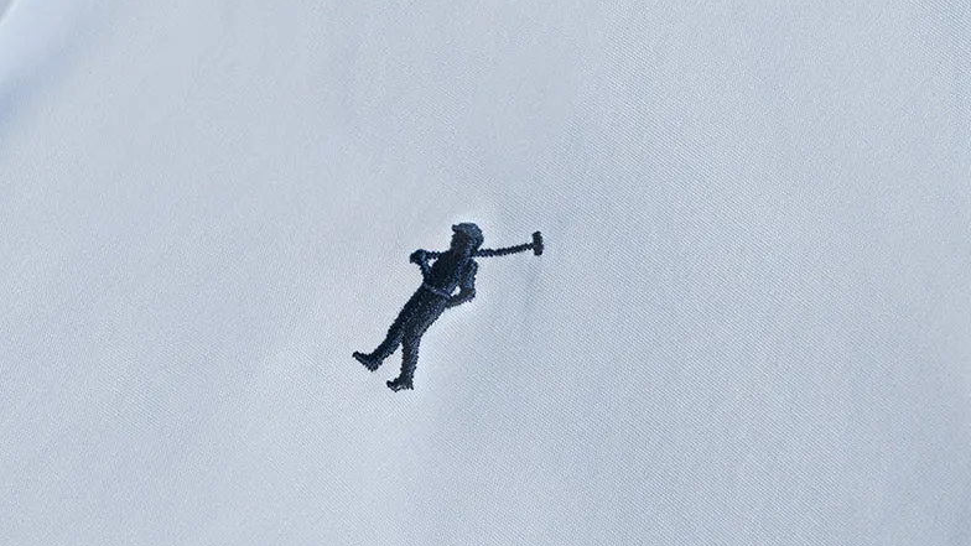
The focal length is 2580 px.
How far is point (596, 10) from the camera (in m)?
0.321
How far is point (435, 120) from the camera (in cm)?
32.0
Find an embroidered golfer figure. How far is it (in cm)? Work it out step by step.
Pixel: (437, 296)
Opposite edges: (374, 368), (536, 232)
Size in pixels = sqrt((536 - 374)^2 + (368 - 232)^2) = 212 px
Real size: about 2.6 cm
Depth = focal length * real size / size in pixels = 2580 * 2.6 / 212 = 31.6 cm
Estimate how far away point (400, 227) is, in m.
0.319
